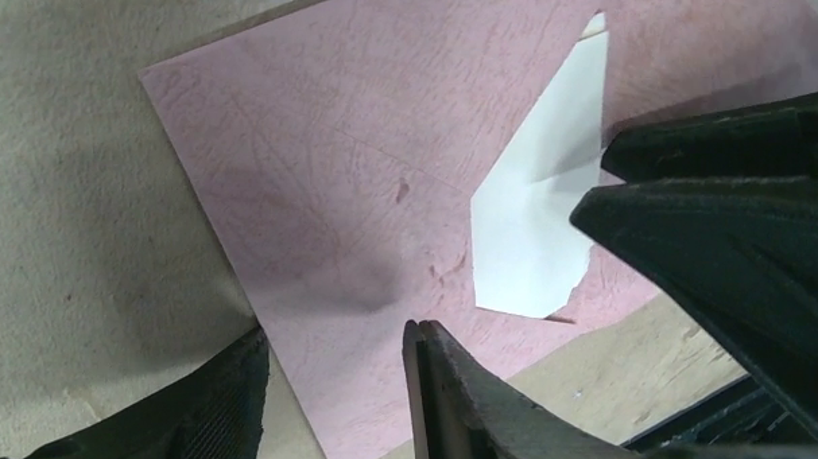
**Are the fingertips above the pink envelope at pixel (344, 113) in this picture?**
No.

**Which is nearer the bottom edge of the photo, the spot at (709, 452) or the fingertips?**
The spot at (709, 452) is nearer the bottom of the photo than the fingertips.

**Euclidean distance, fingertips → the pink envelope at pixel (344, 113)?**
It measures 0.06 meters.

